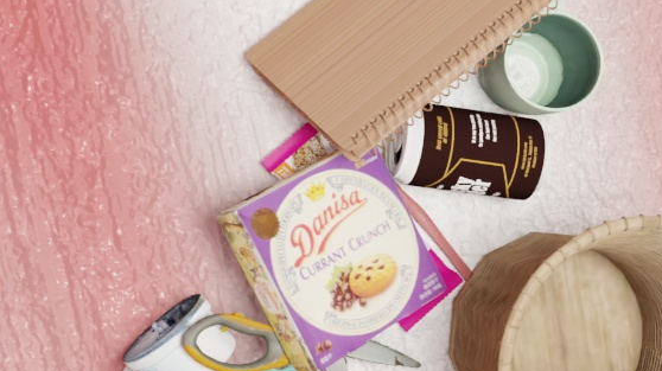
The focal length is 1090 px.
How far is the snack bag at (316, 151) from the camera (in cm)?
94.6
